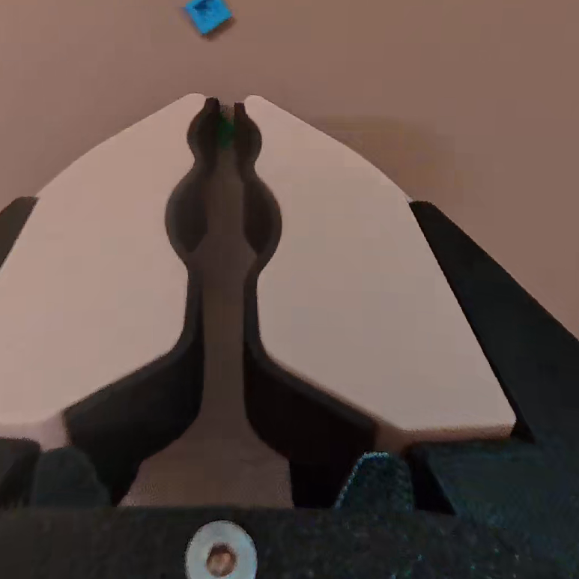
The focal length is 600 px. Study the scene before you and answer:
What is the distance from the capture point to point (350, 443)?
7.2 centimetres

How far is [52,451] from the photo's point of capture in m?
0.065

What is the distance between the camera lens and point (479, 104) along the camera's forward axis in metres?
0.164

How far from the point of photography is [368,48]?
5.80 inches

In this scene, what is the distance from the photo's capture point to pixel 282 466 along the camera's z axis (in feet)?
0.605

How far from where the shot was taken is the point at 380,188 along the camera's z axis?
0.323 ft

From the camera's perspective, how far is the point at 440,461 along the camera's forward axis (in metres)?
0.068

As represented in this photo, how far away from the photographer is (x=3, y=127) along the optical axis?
124 millimetres

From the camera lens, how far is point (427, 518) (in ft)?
0.196
